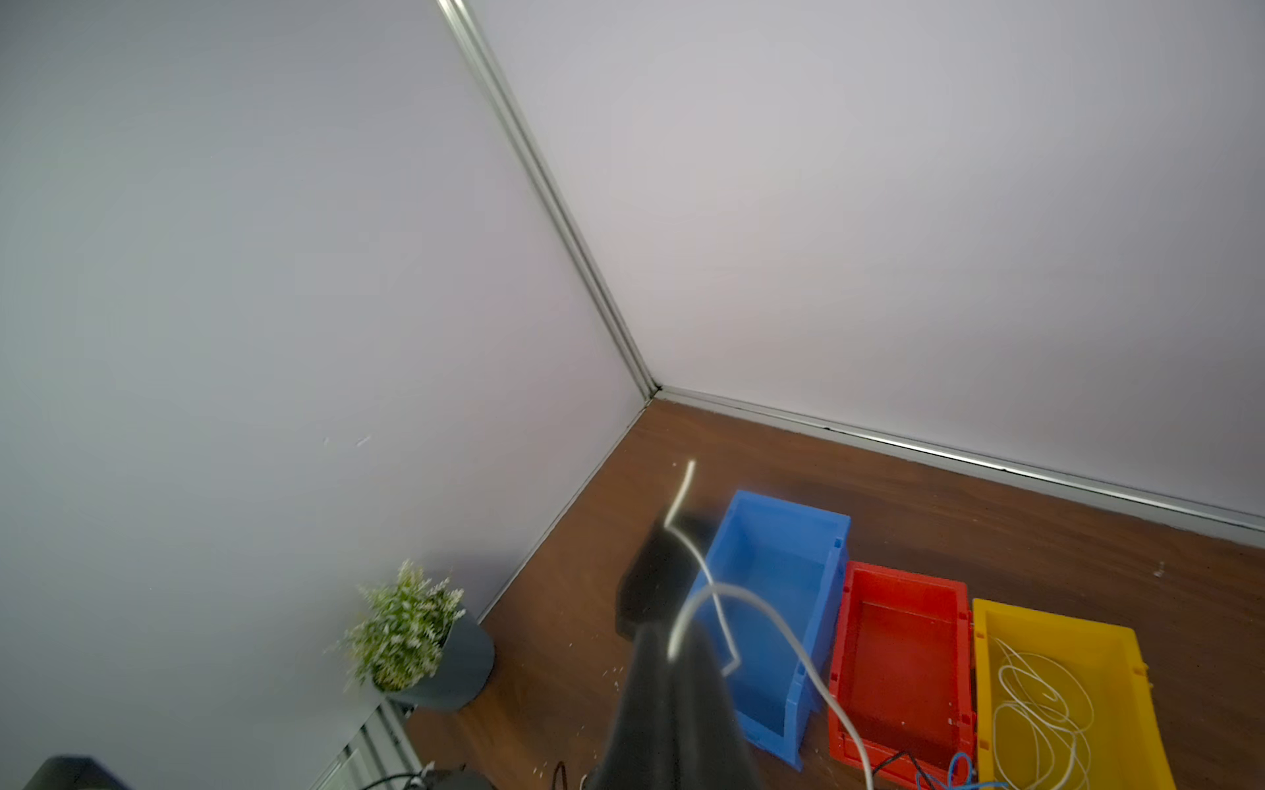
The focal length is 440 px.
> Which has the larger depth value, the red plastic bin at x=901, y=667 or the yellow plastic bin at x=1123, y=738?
red plastic bin
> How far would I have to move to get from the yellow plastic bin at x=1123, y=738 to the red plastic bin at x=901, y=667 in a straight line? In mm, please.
177
